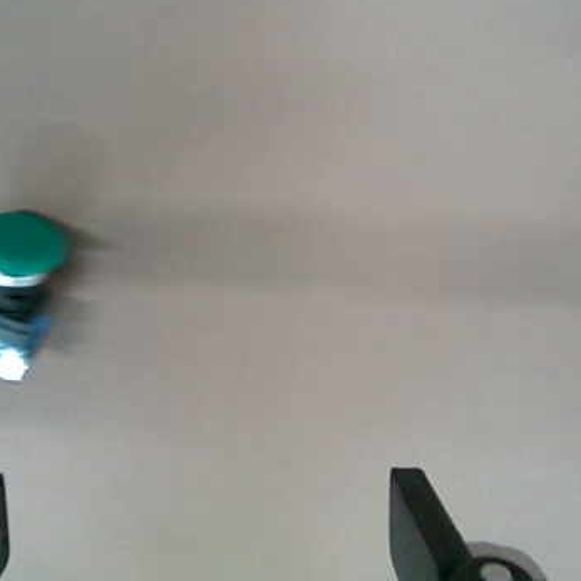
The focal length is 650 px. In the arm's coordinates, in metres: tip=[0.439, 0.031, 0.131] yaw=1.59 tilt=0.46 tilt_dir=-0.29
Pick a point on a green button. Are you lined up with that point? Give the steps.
Green button: at (15, 241)
Where the gripper would land: (264, 225)
Error right in the image ≈ -0.105 m
Error up in the image ≈ -0.003 m
Image right, in the arm's axes = (cos(yaw), sin(yaw)) = (cos(1.59), sin(1.59)) = (-0.019, 1.000)
Image up, in the arm's axes = (-sin(yaw), cos(yaw)) = (-1.000, -0.019)
Move = error right × image right + error up × image up = -0.105 × (-0.019, 1.000) + (-0.003) × (-1.000, -0.019) = (0.005, -0.105) m
Target = tip + move = (0.439, 0.031) + (0.005, -0.105) = (0.444, -0.074) m
Distance to move = √(0.005² + (-0.105)²) = 0.105 m
Lined up (within 0.02 m)? 0.105 ≥ 0.02, so no
